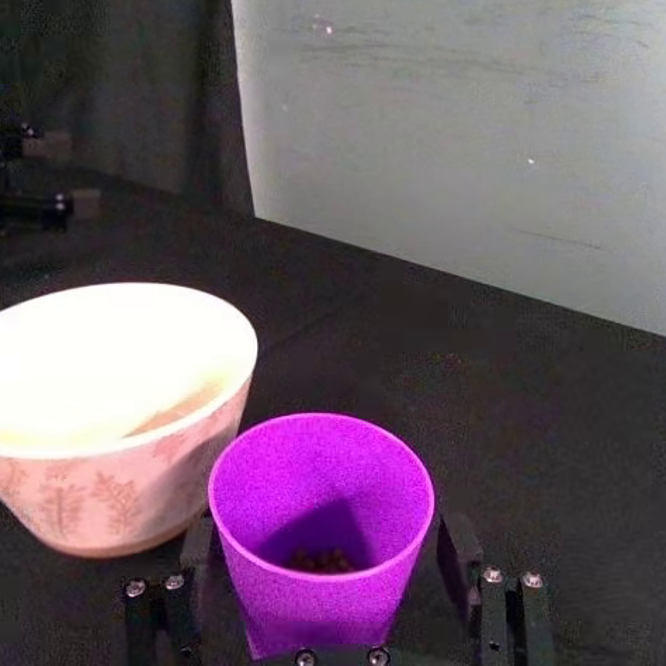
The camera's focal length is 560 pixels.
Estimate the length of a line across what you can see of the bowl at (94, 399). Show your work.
Physical size: about 12.9 cm
Opposite edges: (2, 501), (213, 297)
Size in pixels = sqrt((213 - 2)^2 + (501 - 297)^2) = 293 px
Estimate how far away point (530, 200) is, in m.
0.706
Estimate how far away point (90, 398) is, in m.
0.294
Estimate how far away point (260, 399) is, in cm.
34.1
